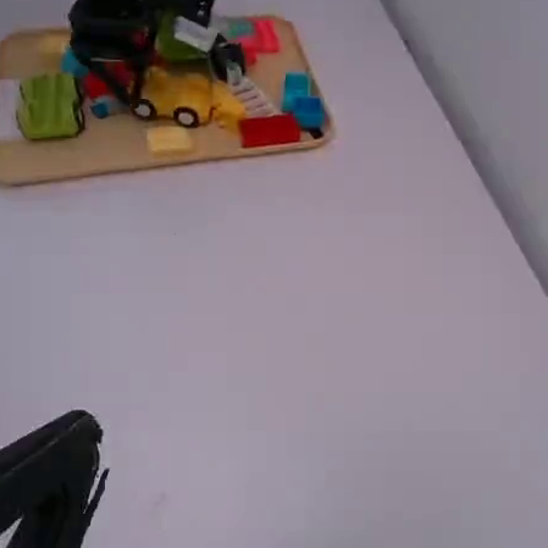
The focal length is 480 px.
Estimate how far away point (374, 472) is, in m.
0.37
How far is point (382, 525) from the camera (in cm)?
34.7
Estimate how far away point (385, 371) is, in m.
0.41
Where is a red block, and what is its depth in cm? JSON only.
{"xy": [277, 129], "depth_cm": 53.9}
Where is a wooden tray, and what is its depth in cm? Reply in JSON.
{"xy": [111, 144], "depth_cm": 52.7}
